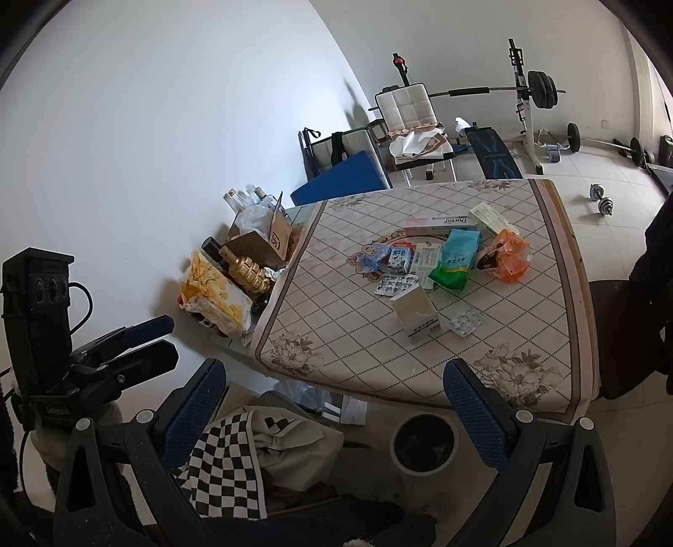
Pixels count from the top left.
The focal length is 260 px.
nearer of pixel 152,262 and pixel 468,229: pixel 468,229
pixel 474,290 range from camera (cm): 53.2
pixel 515,217/pixel 264,117 farther from lens: pixel 264,117
which nearer pixel 310,218 or pixel 441,306: pixel 441,306
